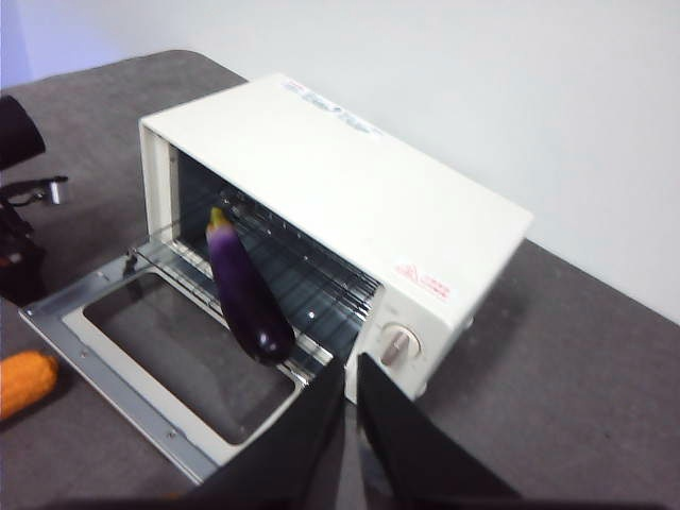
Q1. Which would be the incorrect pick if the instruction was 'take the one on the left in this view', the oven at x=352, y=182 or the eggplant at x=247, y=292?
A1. The oven

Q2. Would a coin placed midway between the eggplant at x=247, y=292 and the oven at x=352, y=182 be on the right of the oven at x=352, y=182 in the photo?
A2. No

